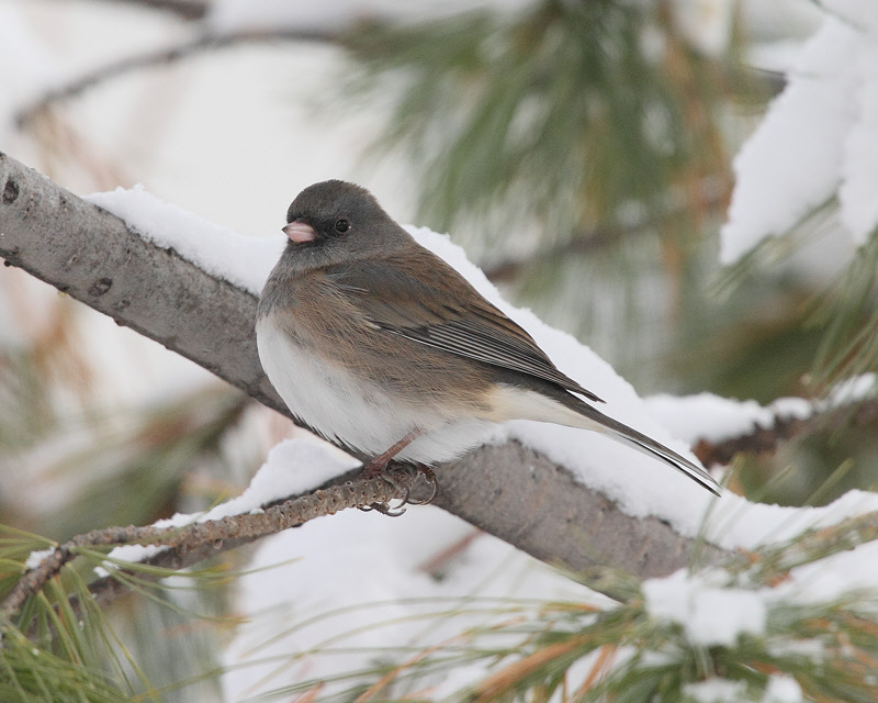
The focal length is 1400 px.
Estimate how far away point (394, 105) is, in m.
0.504
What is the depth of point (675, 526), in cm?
36.5
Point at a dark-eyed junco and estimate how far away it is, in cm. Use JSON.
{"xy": [404, 342], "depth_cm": 38.6}
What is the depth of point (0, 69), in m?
0.544
